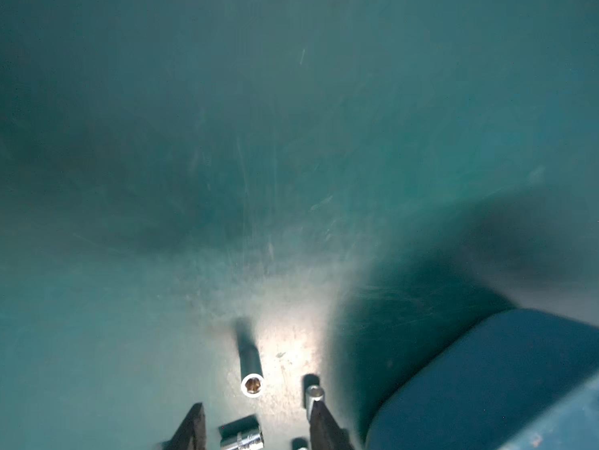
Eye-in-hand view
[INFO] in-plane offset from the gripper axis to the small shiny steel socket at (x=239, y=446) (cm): left by 1.2; down by 9.2
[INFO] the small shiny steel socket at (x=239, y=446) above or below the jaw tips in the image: below
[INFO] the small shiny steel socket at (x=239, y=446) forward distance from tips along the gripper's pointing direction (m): 0.032
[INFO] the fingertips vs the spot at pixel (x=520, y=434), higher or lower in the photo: higher
